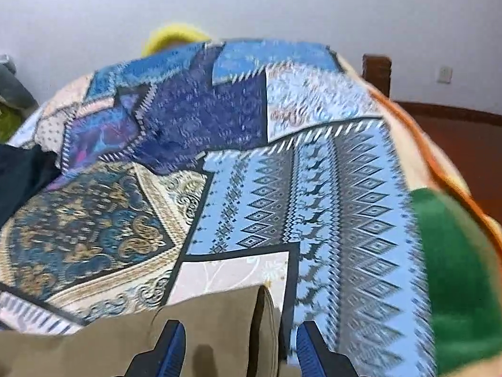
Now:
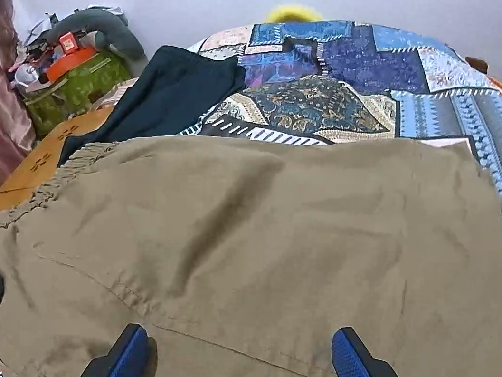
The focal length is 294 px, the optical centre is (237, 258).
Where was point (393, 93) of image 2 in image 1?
[210, 158]
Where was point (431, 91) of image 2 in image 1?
[270, 139]
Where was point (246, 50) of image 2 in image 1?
[78, 112]
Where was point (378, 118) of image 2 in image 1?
[166, 222]
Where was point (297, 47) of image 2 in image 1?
[122, 100]
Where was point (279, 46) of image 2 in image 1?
[112, 100]
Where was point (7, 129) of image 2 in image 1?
out of view
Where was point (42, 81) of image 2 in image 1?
out of view
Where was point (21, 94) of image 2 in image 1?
out of view
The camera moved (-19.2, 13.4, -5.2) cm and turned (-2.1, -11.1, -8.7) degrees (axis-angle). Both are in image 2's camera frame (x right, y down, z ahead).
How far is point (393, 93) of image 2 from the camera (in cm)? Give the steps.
Match in image 1: (210, 158)
Lens distortion: too large to triangulate
Depth ~ 35.0 cm
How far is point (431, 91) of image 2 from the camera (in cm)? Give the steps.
Match in image 1: (270, 139)
Lens distortion: too large to triangulate
Depth ~ 32.4 cm
